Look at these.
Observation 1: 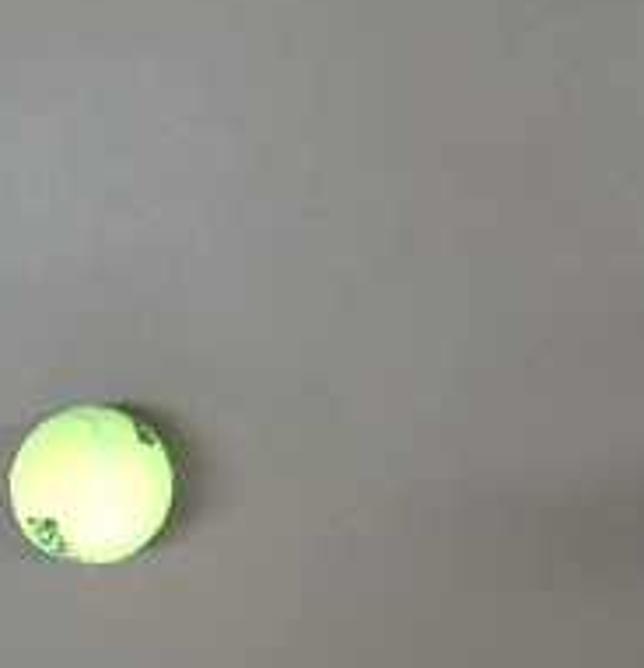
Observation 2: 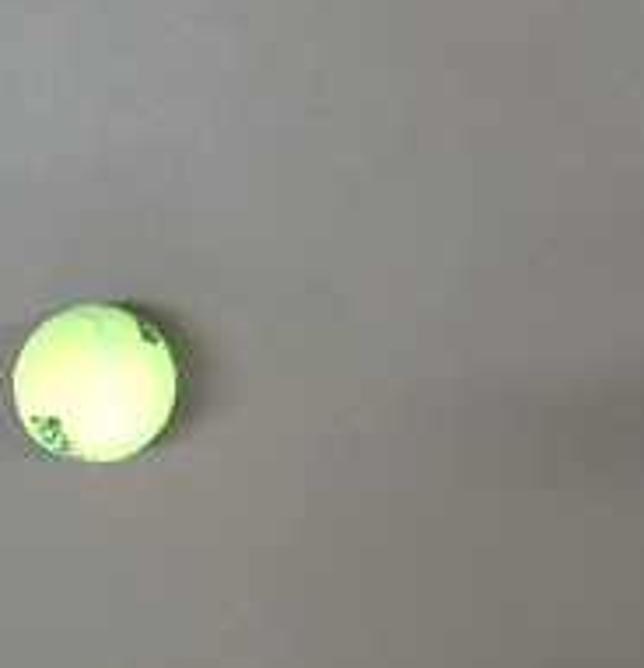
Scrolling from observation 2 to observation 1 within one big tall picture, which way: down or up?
up

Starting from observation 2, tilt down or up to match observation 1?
up

